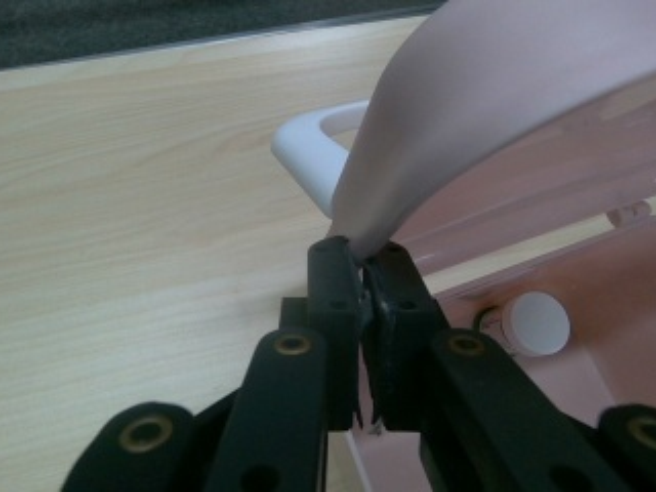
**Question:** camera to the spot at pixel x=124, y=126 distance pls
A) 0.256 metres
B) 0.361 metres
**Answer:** B) 0.361 metres

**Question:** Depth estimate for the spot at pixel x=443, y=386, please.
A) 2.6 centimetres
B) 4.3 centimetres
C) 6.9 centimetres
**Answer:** C) 6.9 centimetres

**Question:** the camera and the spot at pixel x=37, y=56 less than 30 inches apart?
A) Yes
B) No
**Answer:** B) No

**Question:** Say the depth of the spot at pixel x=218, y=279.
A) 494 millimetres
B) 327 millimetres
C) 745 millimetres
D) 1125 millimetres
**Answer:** B) 327 millimetres

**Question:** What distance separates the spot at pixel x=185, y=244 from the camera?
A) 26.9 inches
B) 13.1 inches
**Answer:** B) 13.1 inches

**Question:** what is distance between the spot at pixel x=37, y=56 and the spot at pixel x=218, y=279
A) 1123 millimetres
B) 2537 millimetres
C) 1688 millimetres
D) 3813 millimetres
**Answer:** A) 1123 millimetres

